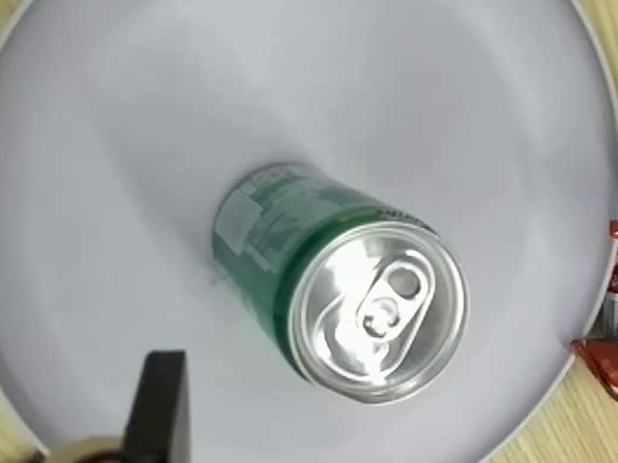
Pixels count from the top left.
Prompt: Could you tell me the width of the can @ (344, 272)?
1: 5.3 centimeters
2: 11.4 centimeters
Response: 1: 5.3 centimeters

Prompt: I'd like the distance from the camera to the can @ (344, 272).
1: 49.7 centimeters
2: 11.6 centimeters
3: 102.8 centimeters
4: 24.0 centimeters
Response: 4: 24.0 centimeters

